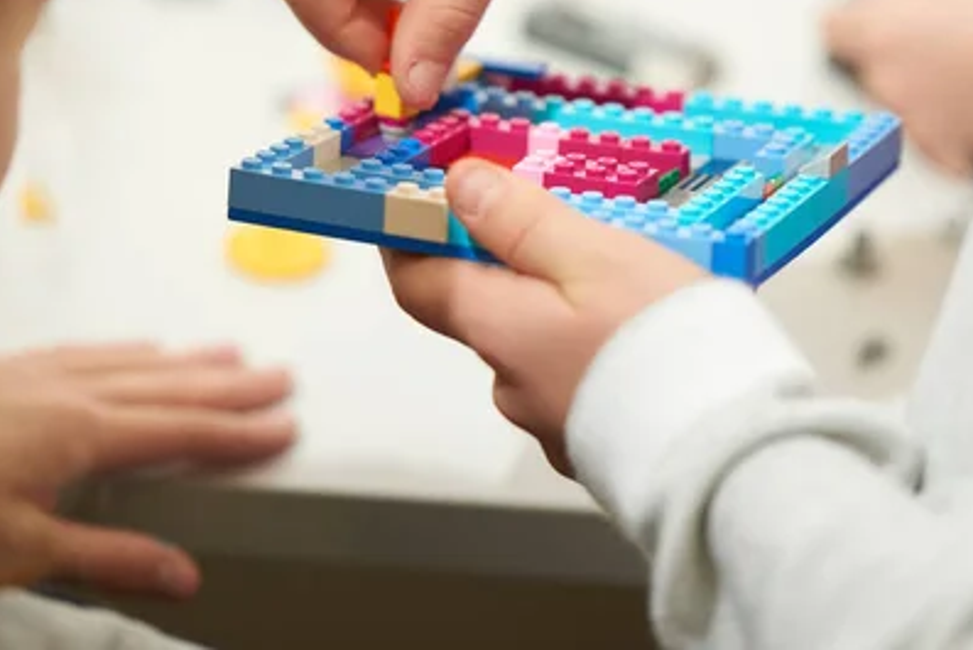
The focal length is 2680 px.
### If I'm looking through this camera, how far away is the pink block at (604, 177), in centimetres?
I'd say 69.2 cm.

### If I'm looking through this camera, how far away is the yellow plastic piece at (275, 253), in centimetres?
I'd say 88.3 cm.

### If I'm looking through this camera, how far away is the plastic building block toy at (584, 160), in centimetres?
I'd say 70.4 cm.

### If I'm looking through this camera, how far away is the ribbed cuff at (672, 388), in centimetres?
I'd say 63.7 cm.

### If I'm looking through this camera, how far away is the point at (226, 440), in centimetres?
I'd say 81.4 cm.

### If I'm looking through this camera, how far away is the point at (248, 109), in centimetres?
I'd say 95.7 cm.

